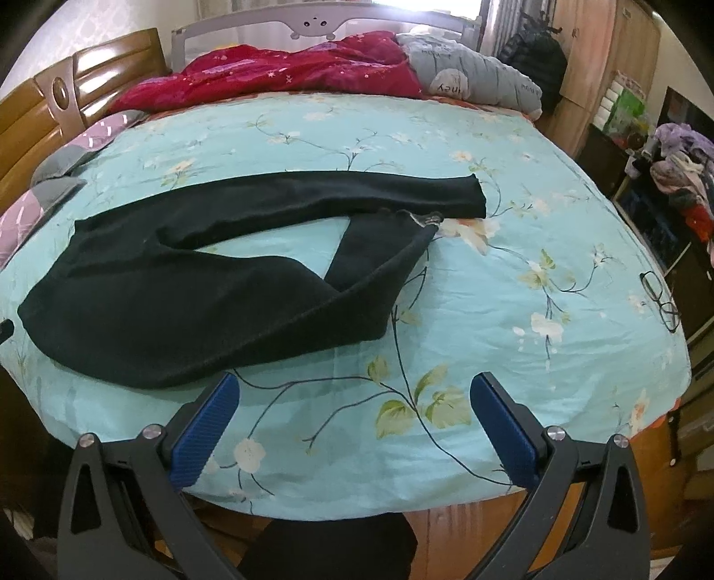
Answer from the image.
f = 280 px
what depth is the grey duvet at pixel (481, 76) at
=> Approximately 31.1 inches.
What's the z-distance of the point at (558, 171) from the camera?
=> Somewhere near 20.5 inches.
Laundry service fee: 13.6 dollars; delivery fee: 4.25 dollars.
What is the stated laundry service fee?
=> 13.6 dollars
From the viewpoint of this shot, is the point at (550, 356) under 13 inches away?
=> yes
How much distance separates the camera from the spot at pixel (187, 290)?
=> 9.5 inches or so.
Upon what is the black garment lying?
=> A bed with a flowered sheet
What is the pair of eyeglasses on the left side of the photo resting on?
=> The eyeglasses are on the right side, on the sheet
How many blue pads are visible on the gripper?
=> There are two blue pads on the gripper.
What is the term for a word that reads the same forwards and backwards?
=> Such a word is called a palindrome.
